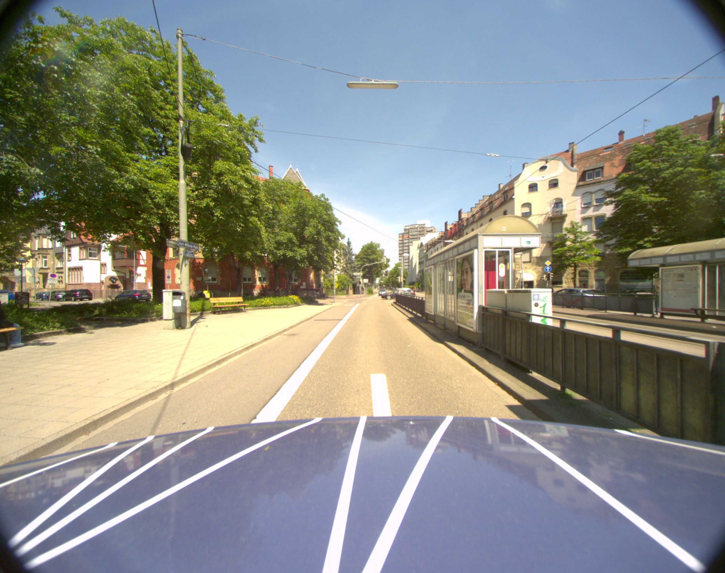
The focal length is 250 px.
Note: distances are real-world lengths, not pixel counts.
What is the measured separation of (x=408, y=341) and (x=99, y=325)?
12.2 metres

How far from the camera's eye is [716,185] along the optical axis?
14431 millimetres

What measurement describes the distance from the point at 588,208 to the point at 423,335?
1557 inches

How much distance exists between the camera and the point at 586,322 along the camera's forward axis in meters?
11.5

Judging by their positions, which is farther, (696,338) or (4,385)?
(696,338)

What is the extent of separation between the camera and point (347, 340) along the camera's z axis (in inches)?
318

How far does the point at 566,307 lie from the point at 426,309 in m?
11.0

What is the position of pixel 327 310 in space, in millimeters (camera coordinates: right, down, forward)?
(-2662, 1546, 18349)

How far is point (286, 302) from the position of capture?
1825 centimetres

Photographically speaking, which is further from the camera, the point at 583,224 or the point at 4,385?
the point at 583,224

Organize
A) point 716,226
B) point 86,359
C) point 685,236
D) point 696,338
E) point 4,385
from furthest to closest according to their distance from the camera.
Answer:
point 685,236
point 716,226
point 696,338
point 86,359
point 4,385

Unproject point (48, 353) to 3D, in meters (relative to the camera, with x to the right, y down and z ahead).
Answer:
(-7.21, 1.46, 5.83)

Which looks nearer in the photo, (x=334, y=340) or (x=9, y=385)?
(x=9, y=385)

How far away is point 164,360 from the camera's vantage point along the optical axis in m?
5.66

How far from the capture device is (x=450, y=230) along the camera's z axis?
72099 millimetres

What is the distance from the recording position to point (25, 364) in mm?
5046

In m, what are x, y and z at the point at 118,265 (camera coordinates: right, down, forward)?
(-39.06, -3.77, 40.48)

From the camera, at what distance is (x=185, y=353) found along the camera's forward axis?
628 cm

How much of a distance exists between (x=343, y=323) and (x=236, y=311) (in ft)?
22.3

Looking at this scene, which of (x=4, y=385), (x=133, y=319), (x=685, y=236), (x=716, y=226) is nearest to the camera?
(x=4, y=385)

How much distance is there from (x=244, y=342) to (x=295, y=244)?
59.9 feet

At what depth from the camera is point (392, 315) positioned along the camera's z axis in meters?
14.9

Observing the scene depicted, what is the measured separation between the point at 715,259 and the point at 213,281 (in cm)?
3855
